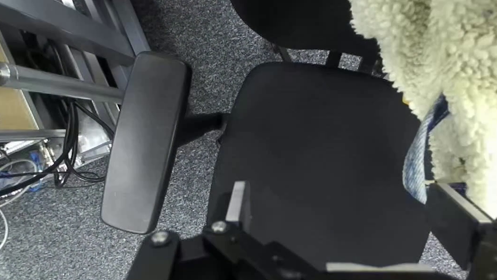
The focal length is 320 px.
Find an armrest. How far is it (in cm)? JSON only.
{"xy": [154, 103], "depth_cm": 41.4}
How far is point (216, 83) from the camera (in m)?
1.140
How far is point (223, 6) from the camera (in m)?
1.116
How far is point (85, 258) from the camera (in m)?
1.246
